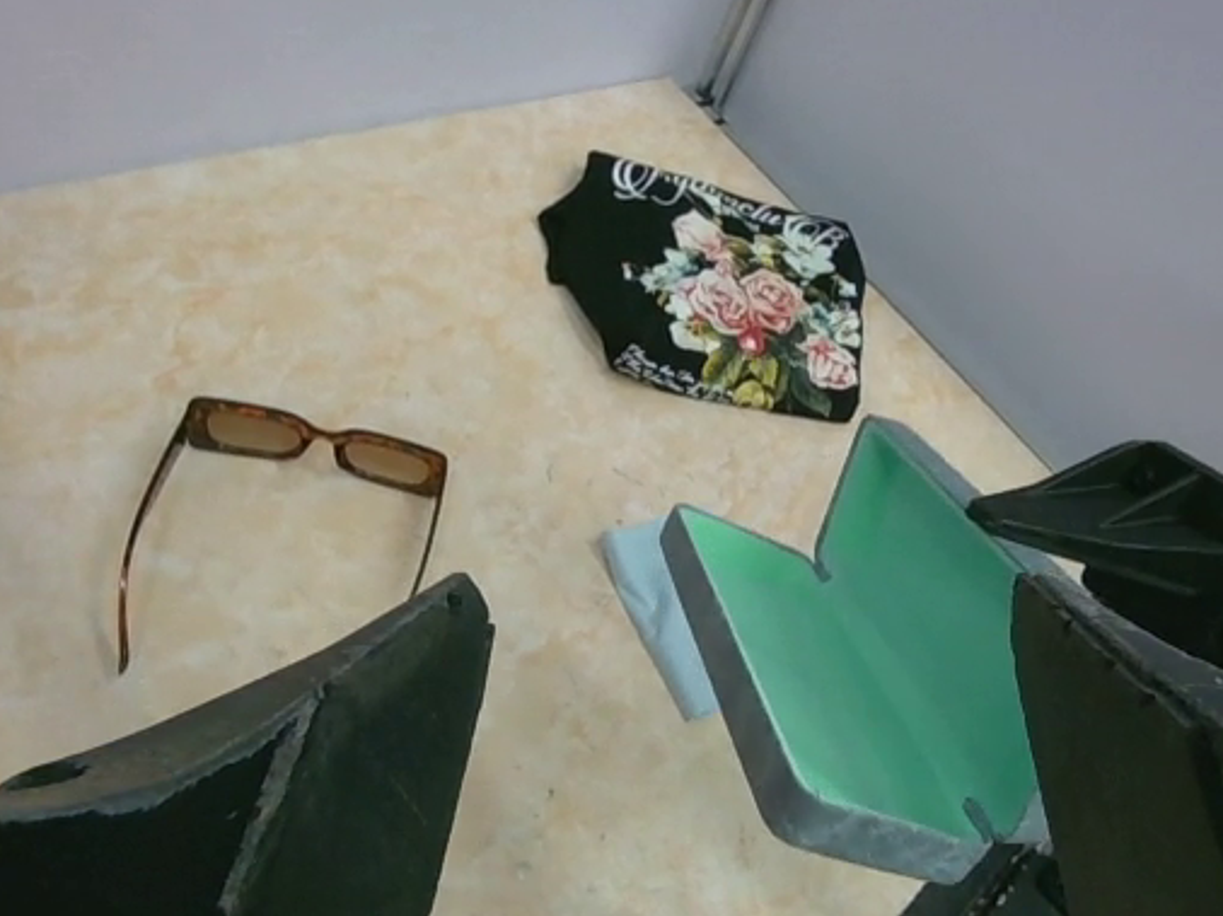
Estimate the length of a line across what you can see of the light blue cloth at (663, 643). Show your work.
Physical size ≈ 13.3 cm
Endpoints: (630, 527), (684, 715)
Apparent size = √((684 - 630)² + (715 - 527)²) = 196 px
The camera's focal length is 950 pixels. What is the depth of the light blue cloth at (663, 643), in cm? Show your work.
Depth = focal length · physical size / apparent size = 950 · 13.3 / 196 = 64.5 cm
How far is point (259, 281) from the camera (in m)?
0.636
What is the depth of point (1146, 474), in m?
0.311
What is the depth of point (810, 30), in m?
0.938
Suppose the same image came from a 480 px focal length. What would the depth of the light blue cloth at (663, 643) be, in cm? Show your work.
Depth = focal length · physical size / apparent size = 480 · 13.3 / 196 = 32.6 cm
